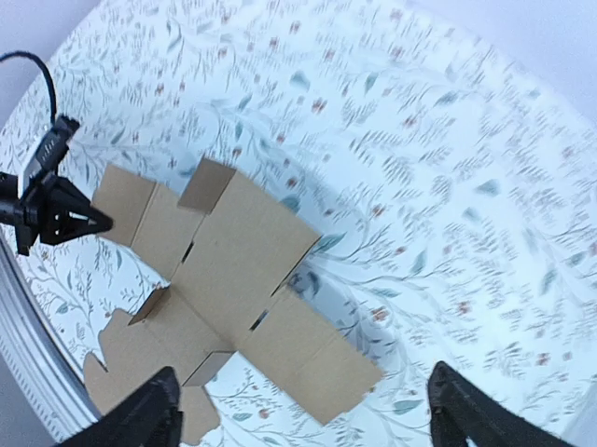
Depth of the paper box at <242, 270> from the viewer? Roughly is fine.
The camera sees the paper box at <242, 270> at a depth of 0.30 meters.

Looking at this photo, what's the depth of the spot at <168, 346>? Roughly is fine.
Along the camera's viewing axis, the spot at <168, 346> is 0.33 meters out.

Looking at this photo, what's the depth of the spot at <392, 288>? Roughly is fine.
Seen from the camera, the spot at <392, 288> lies at a depth of 0.31 meters.

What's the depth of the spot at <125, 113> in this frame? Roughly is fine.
The camera depth at the spot at <125, 113> is 0.40 meters.

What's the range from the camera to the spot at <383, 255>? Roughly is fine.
In this image, the depth of the spot at <383, 255> is roughly 0.32 meters.

